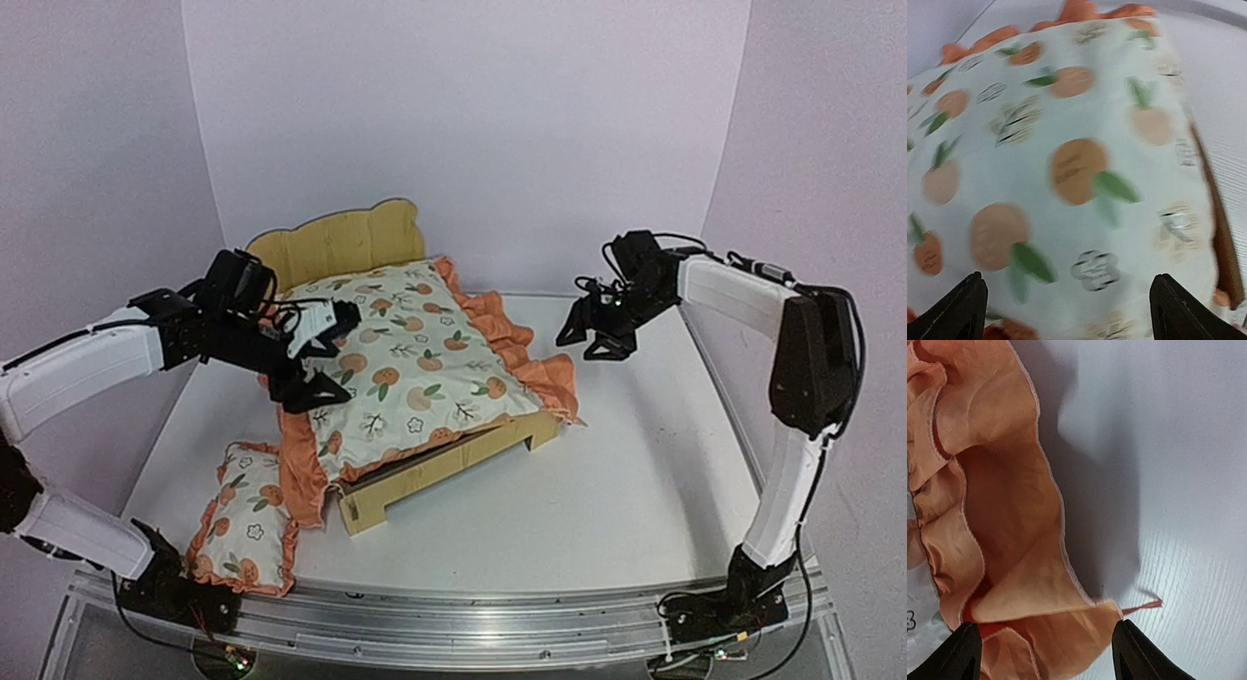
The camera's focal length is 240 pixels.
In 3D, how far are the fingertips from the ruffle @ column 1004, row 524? 100 mm
